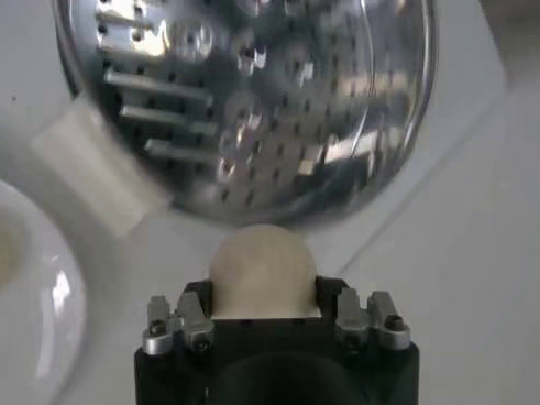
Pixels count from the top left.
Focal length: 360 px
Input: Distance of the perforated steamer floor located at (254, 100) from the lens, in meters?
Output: Its depth is about 0.327 m.
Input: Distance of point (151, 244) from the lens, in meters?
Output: Its depth is about 0.438 m.
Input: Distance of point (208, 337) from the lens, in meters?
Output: Its depth is about 0.144 m.
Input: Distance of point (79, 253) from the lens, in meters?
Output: Its depth is about 0.401 m.
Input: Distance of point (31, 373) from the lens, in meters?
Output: Its depth is about 0.375 m.
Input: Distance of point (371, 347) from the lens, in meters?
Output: Its depth is about 0.145 m.
